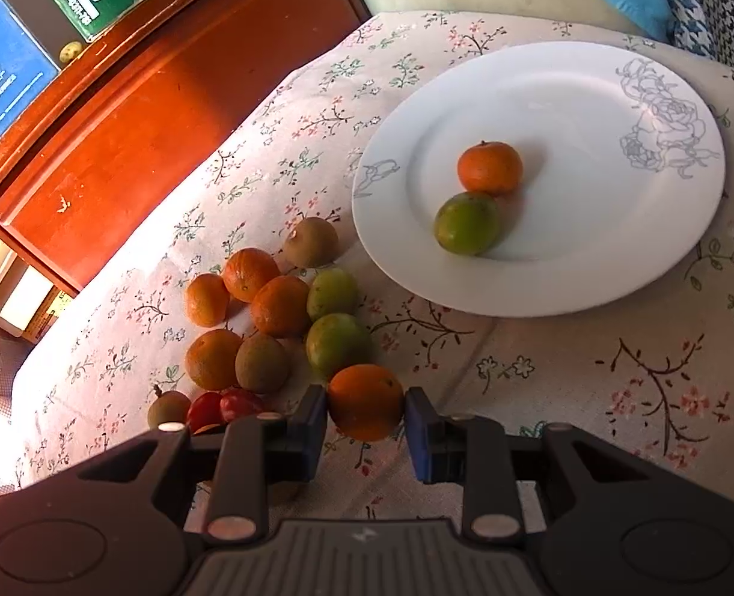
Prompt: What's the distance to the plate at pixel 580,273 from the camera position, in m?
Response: 0.168 meters

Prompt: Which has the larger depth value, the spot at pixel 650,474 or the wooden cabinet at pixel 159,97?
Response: the wooden cabinet at pixel 159,97

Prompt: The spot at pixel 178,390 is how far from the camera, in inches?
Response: 9.9 inches

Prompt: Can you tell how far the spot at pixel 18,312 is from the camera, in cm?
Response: 46.5 centimeters

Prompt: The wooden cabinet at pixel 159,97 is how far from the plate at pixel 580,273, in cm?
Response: 39.0 centimeters

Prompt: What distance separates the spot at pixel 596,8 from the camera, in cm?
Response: 24.0 centimeters

